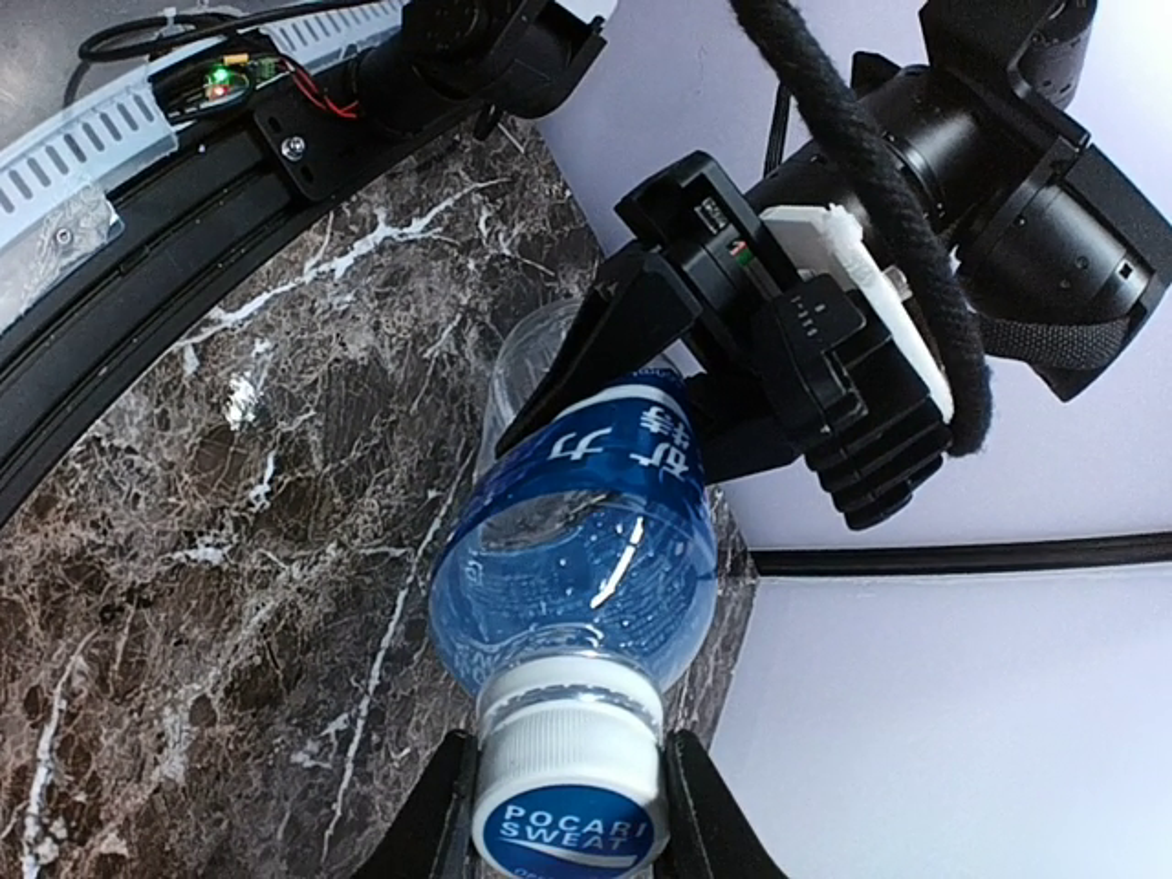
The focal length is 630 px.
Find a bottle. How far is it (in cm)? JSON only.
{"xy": [575, 586], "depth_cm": 10.8}
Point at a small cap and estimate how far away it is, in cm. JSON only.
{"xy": [572, 806], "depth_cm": 7.5}
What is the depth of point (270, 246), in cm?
29.9
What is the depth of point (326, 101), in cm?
31.3
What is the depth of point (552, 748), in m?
0.079
